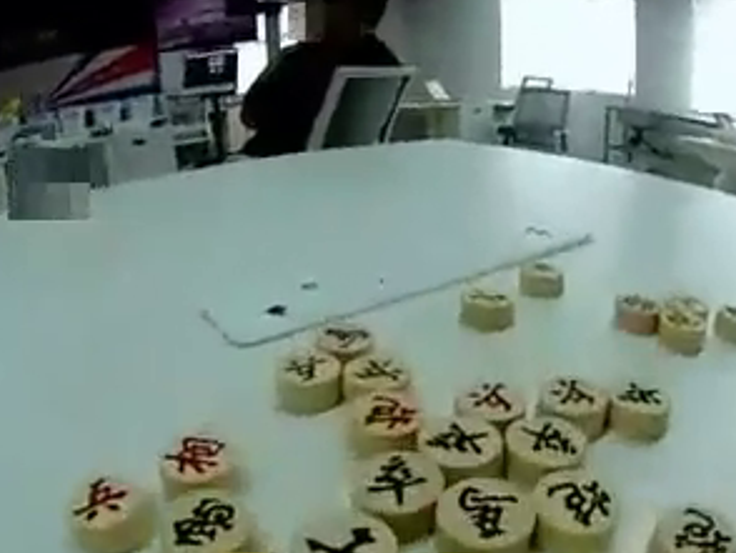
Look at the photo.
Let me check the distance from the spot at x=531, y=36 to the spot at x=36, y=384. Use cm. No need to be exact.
It's about 570 cm.
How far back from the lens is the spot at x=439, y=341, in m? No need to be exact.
0.24 m from the camera.
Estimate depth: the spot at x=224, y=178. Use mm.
Approximately 680 mm.
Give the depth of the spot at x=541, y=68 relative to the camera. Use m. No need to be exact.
Close to 4.94 m.
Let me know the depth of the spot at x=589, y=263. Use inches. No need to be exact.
Estimated at 13 in.
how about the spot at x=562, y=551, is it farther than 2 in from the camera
Yes
